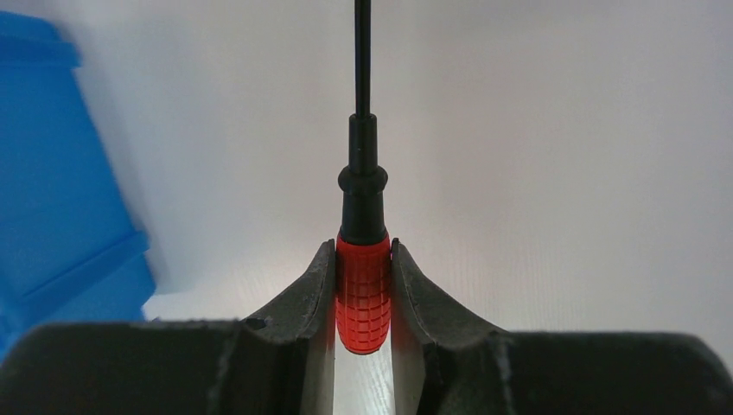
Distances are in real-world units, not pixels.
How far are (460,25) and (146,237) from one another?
27.7cm

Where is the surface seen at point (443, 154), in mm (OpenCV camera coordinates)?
(51, -37, 256)

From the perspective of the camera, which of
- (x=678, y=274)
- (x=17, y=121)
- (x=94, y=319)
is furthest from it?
(x=678, y=274)

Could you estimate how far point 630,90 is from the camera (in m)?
0.235

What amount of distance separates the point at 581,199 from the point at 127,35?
1.078ft

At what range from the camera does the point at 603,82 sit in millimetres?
234

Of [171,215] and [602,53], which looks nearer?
[602,53]

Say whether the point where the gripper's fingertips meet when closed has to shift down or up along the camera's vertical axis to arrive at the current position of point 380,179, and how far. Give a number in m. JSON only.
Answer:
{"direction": "up", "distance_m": 0.026}

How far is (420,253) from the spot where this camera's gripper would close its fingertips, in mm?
139

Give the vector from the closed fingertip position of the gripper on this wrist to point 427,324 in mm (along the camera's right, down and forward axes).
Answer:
(13, 6, -77)

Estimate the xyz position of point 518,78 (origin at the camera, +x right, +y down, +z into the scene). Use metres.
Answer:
(0.095, -0.083, 0.237)

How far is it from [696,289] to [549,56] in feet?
0.681

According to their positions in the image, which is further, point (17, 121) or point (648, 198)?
point (648, 198)

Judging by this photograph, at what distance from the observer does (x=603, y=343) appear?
3.3 cm

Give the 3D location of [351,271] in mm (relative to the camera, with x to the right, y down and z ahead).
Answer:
(-7, 23, 134)

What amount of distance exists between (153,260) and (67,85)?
139mm

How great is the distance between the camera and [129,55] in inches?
9.85

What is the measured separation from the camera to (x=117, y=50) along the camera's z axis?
0.819ft

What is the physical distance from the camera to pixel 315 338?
0.216ft

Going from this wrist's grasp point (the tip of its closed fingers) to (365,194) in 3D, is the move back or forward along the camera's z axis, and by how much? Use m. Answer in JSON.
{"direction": "back", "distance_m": 0.025}

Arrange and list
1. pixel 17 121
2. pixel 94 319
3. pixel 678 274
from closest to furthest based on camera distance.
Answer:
pixel 17 121, pixel 94 319, pixel 678 274

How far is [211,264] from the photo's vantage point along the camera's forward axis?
29.8cm

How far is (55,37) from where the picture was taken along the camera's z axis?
0.798 feet

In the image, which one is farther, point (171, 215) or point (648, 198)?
point (171, 215)

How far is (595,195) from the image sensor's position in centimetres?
25.8

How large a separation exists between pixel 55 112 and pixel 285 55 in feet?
0.498

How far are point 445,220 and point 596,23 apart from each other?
0.155 meters
